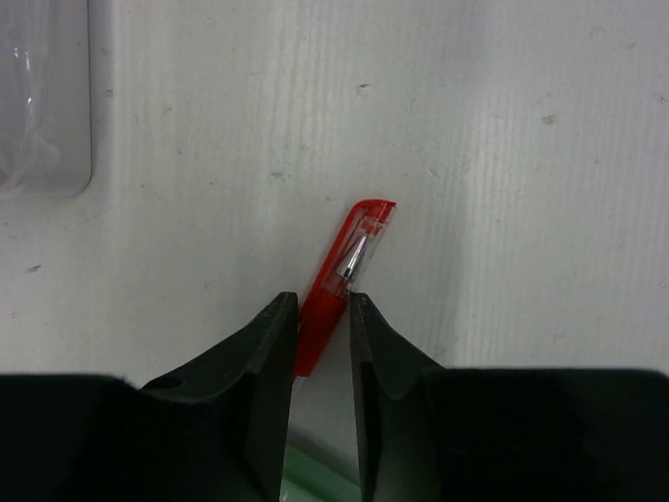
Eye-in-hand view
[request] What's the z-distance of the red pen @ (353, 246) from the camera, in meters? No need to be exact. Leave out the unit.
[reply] 0.14
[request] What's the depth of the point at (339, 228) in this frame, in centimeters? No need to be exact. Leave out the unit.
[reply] 15
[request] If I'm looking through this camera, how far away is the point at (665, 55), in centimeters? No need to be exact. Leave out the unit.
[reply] 14
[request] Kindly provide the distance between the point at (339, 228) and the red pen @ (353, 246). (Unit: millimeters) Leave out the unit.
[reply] 8
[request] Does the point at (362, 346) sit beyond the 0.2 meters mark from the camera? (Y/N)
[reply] N
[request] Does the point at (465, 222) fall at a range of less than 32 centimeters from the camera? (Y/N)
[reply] Y
